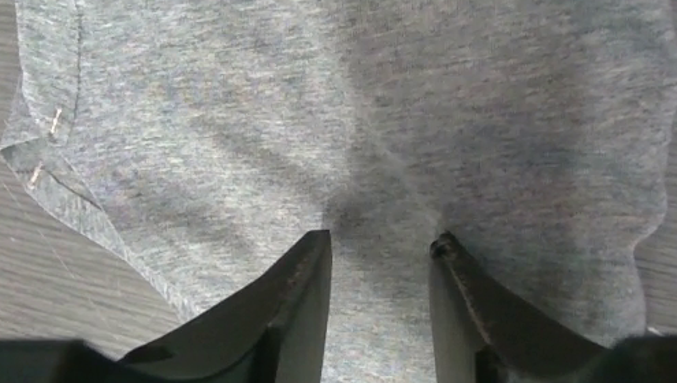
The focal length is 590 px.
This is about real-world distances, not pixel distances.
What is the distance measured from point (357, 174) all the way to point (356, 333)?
0.046 metres

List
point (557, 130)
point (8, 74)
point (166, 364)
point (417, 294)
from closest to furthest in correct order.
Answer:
point (166, 364) → point (557, 130) → point (417, 294) → point (8, 74)

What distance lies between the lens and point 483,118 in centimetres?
13.1

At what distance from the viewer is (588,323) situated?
0.453ft

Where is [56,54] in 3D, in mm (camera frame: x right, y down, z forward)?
(-79, -39, 173)

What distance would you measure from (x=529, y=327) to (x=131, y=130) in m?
0.127

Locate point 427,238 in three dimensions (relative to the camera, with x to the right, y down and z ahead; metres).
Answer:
(0.023, 0.012, 0.148)

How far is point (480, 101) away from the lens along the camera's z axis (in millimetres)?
130

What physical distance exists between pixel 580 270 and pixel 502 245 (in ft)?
0.062

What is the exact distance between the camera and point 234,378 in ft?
0.209

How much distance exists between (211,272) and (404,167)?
7.2 centimetres

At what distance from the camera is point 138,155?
173 mm

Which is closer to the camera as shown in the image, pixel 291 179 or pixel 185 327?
pixel 185 327

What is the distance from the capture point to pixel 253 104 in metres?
0.153

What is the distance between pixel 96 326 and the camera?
0.214 m

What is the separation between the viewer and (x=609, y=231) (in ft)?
0.425

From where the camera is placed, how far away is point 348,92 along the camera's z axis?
0.463ft

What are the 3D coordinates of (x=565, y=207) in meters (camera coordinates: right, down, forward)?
(0.052, 0.004, 0.131)

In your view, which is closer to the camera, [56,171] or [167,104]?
[167,104]

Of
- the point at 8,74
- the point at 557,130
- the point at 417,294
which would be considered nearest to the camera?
the point at 557,130

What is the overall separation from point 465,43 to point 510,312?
0.063m

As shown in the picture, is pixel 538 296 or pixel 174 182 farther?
pixel 174 182

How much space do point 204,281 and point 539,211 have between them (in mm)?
102
